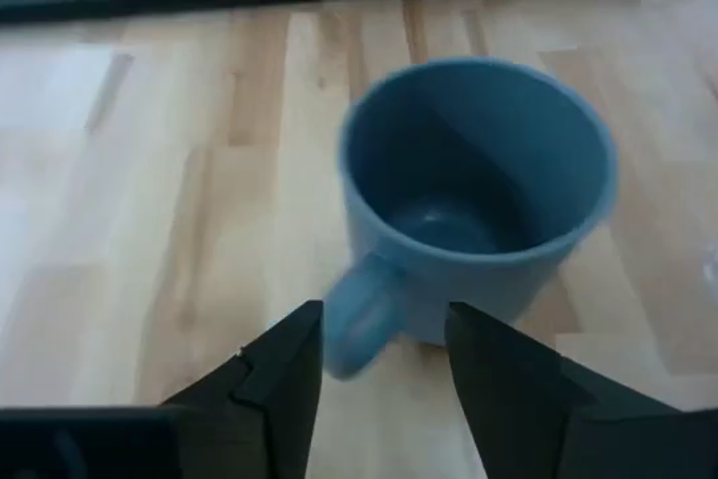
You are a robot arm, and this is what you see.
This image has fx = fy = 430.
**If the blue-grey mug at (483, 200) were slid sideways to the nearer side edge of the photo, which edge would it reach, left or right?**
Right.

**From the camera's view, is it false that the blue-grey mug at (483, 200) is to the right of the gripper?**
No.

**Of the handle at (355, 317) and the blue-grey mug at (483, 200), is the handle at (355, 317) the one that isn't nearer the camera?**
No.

